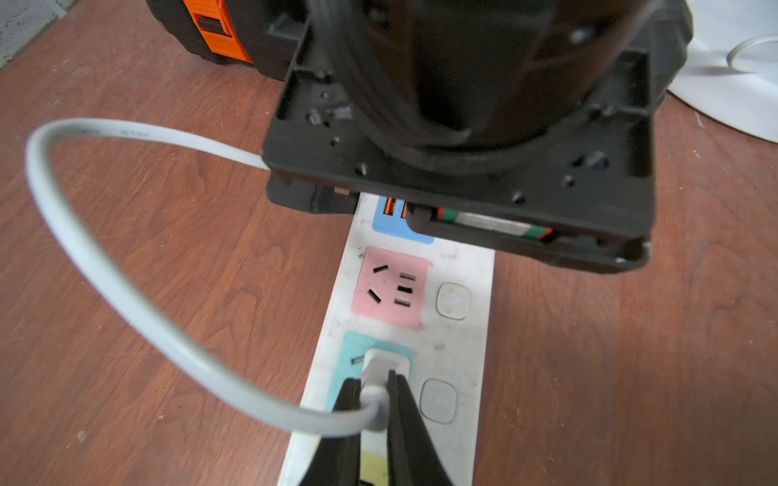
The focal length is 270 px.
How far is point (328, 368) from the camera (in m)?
0.130
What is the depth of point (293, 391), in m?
0.152
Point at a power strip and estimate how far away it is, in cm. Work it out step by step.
Location: (441, 343)
Edges: (325, 314), (484, 359)
Apparent span = √((484 − 325)² + (359 − 314)²) = 165 px
Physical span ≈ 7.9 cm
Distance = focal length × physical span / apparent span = 270 × 7.9 / 165 = 12.9 cm
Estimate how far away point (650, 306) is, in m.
0.155
